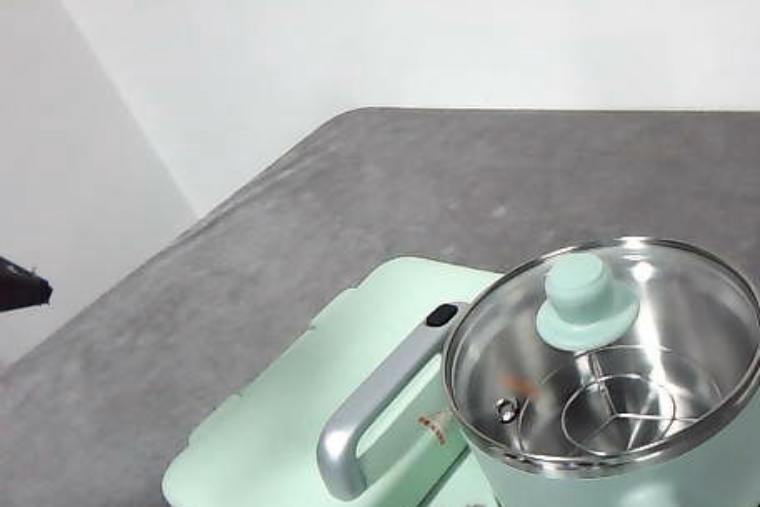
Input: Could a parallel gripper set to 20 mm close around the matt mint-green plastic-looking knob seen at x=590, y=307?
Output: No.
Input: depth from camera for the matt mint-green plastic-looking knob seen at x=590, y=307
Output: 33.6 cm.
